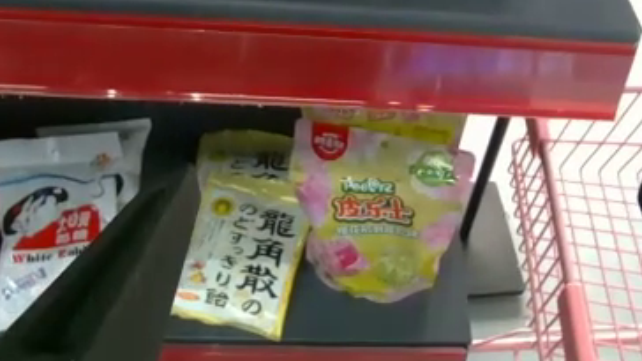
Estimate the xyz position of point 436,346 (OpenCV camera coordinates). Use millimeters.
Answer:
(128, 183, 622)

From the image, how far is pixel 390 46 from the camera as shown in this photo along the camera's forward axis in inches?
11.08

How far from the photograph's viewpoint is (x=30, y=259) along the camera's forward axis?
2.105 feet

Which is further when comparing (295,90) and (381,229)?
(381,229)

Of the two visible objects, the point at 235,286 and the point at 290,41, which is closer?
the point at 290,41

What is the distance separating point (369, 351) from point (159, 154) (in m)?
0.370

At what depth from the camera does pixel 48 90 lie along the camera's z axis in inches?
11.72

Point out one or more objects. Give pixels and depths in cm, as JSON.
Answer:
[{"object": "pink cart", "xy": [579, 349], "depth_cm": 39.7}]

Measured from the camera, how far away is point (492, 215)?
1329mm

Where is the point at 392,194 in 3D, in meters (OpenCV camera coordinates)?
(0.069, 0.014, 0.547)

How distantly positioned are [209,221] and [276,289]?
0.377 ft

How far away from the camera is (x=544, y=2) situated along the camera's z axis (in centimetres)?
28.9

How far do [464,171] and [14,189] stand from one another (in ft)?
1.631

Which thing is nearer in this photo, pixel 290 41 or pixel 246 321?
pixel 290 41

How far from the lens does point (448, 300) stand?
2.127 feet

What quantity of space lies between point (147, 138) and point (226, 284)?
0.256 metres

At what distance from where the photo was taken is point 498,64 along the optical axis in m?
0.285

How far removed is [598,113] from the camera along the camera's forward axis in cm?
29.7
